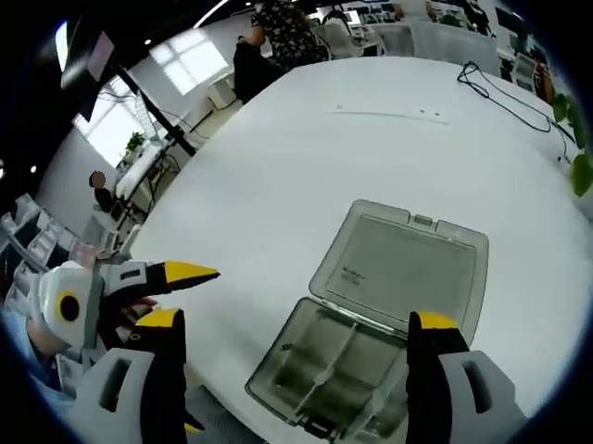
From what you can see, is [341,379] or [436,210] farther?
[436,210]

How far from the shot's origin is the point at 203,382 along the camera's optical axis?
18.6 centimetres

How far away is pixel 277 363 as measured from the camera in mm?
160

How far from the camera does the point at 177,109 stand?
3255mm

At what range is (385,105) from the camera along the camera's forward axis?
0.343 meters

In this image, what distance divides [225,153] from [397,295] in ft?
1.694

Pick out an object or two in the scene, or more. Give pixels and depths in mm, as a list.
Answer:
- box [323,370]: 158 mm

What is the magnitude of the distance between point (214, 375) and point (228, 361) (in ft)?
0.120

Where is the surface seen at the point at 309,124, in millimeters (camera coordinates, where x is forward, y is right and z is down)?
(399, 29, -230)

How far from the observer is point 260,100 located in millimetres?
656

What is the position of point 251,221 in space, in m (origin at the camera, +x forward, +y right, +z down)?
(0.305, -0.072, -0.008)

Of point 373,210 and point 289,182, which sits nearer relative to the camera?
point 373,210

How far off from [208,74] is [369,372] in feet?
17.912

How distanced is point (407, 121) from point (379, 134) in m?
0.074

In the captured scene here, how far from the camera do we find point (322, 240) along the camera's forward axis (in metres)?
0.240

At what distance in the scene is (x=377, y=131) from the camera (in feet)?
1.005

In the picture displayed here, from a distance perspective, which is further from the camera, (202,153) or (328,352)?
(202,153)

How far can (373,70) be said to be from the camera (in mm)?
487
